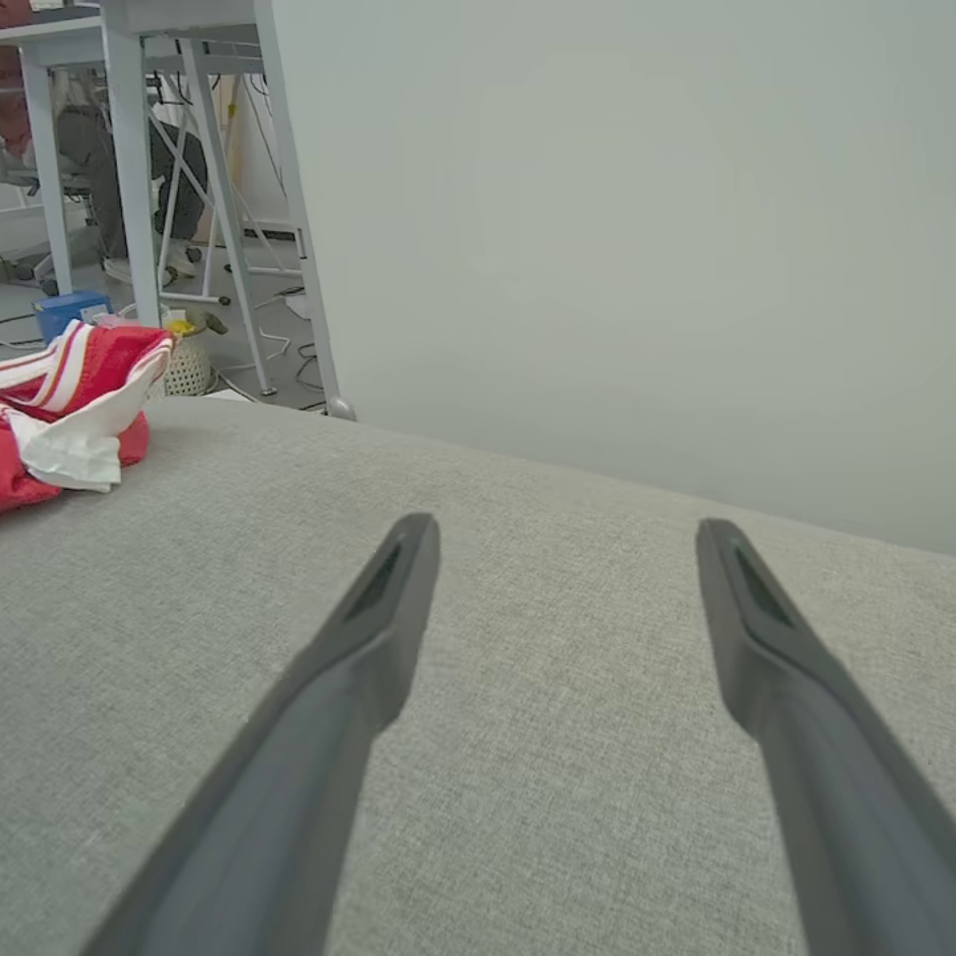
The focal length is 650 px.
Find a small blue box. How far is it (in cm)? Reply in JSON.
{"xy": [88, 300], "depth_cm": 144.4}
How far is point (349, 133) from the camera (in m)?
0.633
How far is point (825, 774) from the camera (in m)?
0.067
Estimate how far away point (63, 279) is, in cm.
151.5
